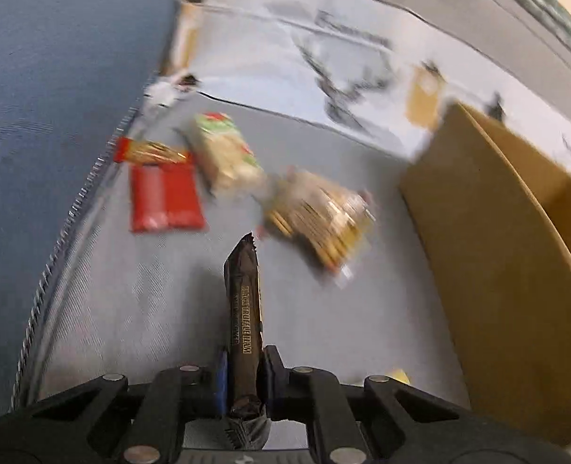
(1) Please give distance of the spot at [187, 196] from the spot at [12, 385]. Answer in millimeters.
Solution: 201 mm
(2) What's the distance from my viewpoint to the spot at [12, 385], in millimeters?
Solution: 109 mm
(3) The spot at [148, 136] and the spot at [187, 455]: which of them is farther from the lens?
Solution: The spot at [148, 136]
(4) Which of the spot at [220, 137] and the spot at [316, 2] is the camera farther from?
Solution: The spot at [316, 2]
(5) Estimate how far from the lens the spot at [457, 172] is. Answer in millimeters.
Solution: 319 mm
(6) How far away does the spot at [187, 196] sit from the point where this was shot, in millimeters?
Solution: 281 mm
(7) What distance separates the spot at [316, 2] from the spot at [220, 137], in millimeters?
Solution: 353 mm
